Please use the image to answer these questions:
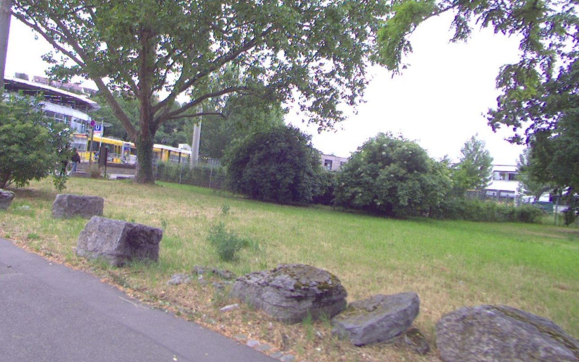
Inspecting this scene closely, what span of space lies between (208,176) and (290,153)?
377 inches

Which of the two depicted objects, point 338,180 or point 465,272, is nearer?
point 465,272

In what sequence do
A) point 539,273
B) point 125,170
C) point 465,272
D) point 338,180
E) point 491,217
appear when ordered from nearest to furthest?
point 465,272 → point 539,273 → point 338,180 → point 491,217 → point 125,170

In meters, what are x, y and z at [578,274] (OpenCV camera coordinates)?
(5.50, 1.73, 9.23)

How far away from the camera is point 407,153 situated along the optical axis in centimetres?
2074

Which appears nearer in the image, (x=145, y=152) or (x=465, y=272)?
(x=465, y=272)

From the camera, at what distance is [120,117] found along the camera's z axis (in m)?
20.7

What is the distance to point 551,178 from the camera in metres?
26.8

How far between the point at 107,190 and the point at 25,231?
10325mm

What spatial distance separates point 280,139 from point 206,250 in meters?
16.6

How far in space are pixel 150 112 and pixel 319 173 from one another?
918 centimetres

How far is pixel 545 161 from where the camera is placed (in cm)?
2676

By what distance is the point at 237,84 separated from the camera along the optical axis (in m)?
20.7

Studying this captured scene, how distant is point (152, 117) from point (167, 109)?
178 centimetres

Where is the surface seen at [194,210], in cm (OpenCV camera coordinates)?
(-281, 84, 1288)

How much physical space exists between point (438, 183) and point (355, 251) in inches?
526

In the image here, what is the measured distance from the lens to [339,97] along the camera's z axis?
22.9 metres

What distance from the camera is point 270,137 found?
24.0 metres

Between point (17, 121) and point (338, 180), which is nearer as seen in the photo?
point (17, 121)

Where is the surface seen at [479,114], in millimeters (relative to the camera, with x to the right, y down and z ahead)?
(10964, -3731, 27353)

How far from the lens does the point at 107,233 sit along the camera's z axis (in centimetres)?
529

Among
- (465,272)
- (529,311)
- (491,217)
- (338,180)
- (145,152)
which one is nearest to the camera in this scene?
(529,311)

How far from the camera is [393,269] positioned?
7.57 m
